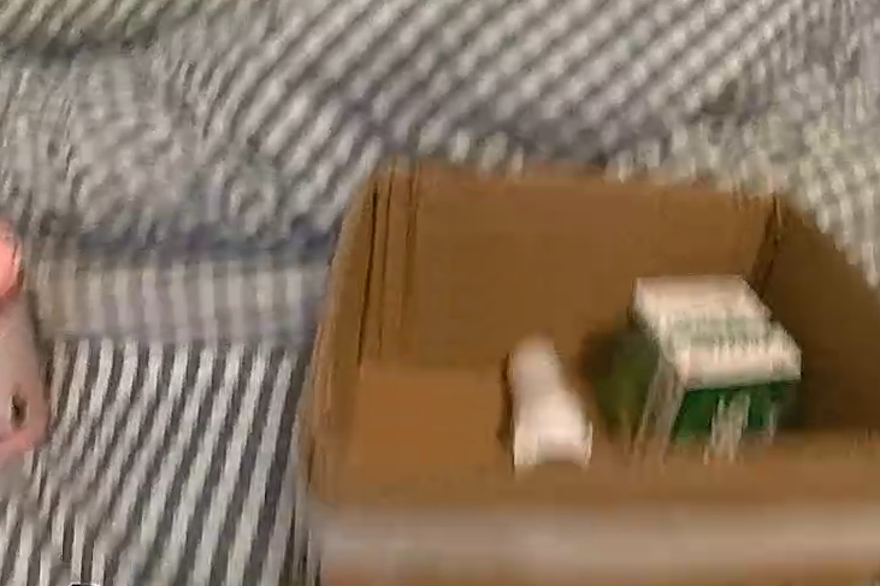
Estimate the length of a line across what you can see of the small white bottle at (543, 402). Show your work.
Actual span ≈ 4.3 cm
Opposite edges: (510, 404), (582, 400)
Apparent span = sqrt((582 - 510)^2 + (404 - 400)^2) = 72 px
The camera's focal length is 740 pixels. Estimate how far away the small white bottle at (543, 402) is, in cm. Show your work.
Distance = focal length * actual span / apparent span = 740 * 4.3 / 72 = 44.2 cm
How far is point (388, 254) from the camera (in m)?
0.427
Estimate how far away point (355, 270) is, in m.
0.363
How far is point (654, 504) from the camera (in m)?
0.251
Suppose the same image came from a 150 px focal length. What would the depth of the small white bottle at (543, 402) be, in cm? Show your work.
Distance = focal length * actual span / apparent span = 150 * 4.3 / 72 = 9.0 cm
